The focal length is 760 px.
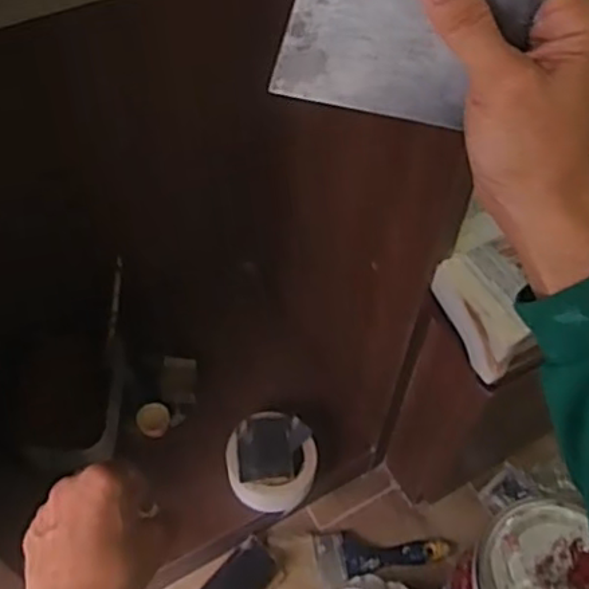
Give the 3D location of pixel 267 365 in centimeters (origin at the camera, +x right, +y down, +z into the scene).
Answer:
(-3.4, 8.9, 96.1)

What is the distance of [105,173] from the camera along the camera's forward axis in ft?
2.852

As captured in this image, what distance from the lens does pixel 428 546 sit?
934mm

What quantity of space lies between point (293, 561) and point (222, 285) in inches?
13.75

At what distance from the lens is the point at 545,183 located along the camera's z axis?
0.308m

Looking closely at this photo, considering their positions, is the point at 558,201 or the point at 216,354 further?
the point at 216,354

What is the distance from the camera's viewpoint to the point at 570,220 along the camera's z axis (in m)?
0.315

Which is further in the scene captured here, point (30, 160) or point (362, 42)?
point (30, 160)

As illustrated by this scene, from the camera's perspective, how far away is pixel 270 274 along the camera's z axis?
984 millimetres

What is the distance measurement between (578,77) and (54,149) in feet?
2.111

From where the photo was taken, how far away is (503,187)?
1.041 feet

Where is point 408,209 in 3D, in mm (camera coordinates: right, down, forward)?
(96, -72, 639)

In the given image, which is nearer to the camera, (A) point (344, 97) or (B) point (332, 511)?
(A) point (344, 97)

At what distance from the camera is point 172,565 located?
34.88 inches

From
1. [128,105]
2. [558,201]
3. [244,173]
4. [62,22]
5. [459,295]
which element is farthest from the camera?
[244,173]

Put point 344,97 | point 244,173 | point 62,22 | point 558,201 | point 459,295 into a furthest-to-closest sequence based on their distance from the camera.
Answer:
point 244,173, point 62,22, point 459,295, point 344,97, point 558,201

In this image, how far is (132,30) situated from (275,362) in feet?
1.400

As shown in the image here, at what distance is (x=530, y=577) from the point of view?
736mm

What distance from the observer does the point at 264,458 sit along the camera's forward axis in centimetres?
87.3

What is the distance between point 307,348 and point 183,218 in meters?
0.224

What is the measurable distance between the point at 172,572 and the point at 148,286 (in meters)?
0.334

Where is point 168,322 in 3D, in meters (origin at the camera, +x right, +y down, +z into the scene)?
(-0.160, 0.035, 0.972)

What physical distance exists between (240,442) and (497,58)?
663 mm
